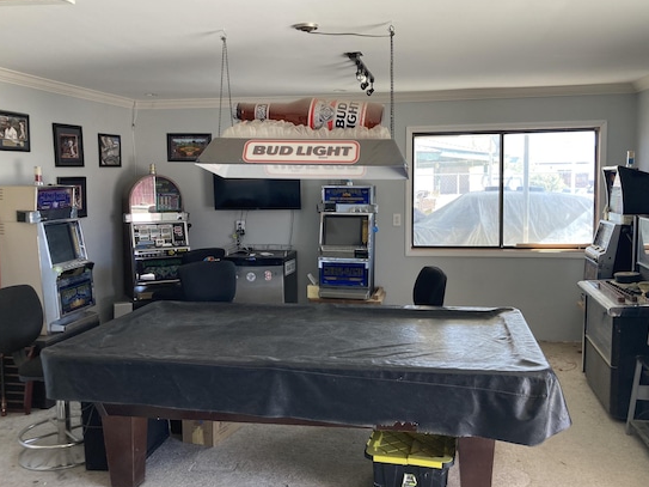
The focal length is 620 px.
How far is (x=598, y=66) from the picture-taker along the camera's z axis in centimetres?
472

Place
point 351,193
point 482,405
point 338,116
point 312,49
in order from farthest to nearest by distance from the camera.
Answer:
point 351,193 > point 312,49 > point 338,116 > point 482,405

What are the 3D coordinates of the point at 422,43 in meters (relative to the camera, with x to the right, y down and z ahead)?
(0.61, -1.24, 3.88)

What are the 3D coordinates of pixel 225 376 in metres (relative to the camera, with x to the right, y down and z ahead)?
(-0.46, 0.61, 2.87)

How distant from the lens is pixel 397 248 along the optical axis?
6.24 m

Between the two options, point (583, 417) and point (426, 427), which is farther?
point (583, 417)

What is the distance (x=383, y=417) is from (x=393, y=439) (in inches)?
20.9

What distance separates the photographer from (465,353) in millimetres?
3009

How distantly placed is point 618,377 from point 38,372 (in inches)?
140

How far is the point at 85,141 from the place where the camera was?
5787 mm

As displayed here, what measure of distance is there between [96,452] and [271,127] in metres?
2.07

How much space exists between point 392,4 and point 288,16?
1.79 ft

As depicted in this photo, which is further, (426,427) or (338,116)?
(338,116)

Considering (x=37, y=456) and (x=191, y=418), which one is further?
(x=37, y=456)

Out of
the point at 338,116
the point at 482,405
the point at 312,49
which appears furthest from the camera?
the point at 312,49

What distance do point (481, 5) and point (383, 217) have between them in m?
3.32

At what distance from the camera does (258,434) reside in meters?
4.00

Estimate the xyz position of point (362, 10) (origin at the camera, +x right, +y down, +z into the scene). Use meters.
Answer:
(0.19, -1.16, 3.11)

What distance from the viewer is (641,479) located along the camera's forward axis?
3.32m

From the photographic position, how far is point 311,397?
9.24 ft

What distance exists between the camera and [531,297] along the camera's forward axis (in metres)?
6.01

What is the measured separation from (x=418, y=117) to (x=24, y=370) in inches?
162

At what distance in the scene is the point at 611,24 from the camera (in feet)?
11.3
